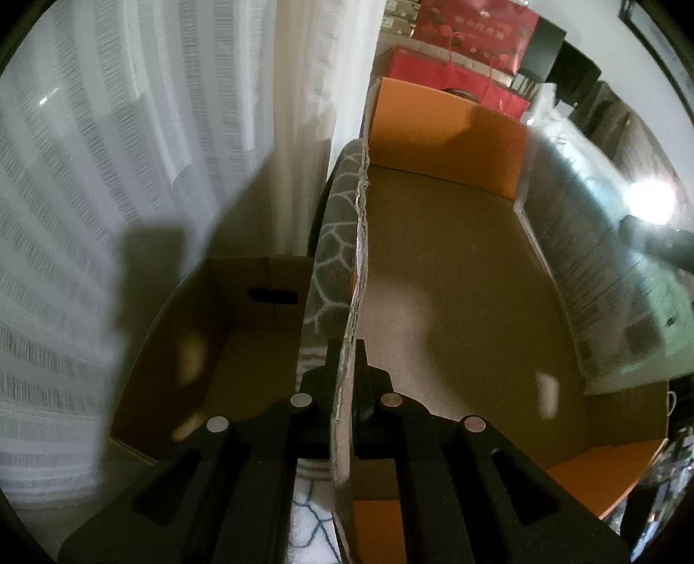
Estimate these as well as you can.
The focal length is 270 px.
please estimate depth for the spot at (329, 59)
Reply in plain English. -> From the lens, the spot at (329, 59) is about 0.175 meters away.
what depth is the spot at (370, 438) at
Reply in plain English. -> The estimated depth of the spot at (370, 438) from the camera is 0.064 meters.
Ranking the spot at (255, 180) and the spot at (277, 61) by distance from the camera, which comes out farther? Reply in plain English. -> For the spot at (255, 180) versus the spot at (277, 61), the deeper object is the spot at (255, 180).
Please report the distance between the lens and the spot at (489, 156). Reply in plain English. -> In this image, the depth of the spot at (489, 156) is roughly 0.211 meters.
